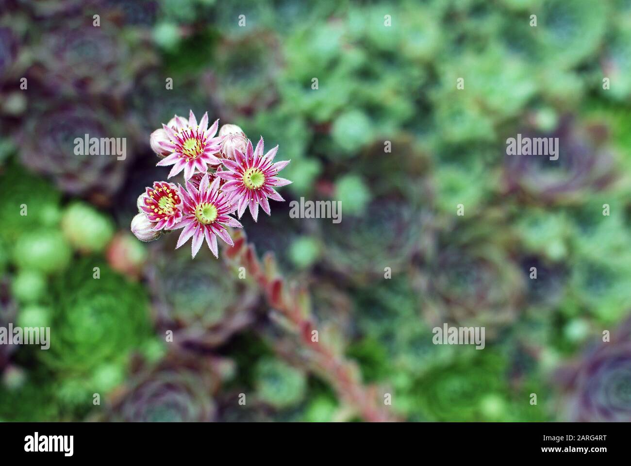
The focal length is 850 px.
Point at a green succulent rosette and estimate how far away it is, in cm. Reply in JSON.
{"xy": [474, 392], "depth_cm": 36.9}
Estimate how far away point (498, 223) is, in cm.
37.2
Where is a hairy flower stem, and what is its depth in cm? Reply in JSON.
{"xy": [303, 329], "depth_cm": 31.3}
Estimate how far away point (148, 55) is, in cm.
35.6
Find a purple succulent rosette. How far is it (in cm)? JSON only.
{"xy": [562, 170], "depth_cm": 36.9}
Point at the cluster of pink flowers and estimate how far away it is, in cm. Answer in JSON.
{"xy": [207, 183], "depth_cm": 27.6}
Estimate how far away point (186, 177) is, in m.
0.27
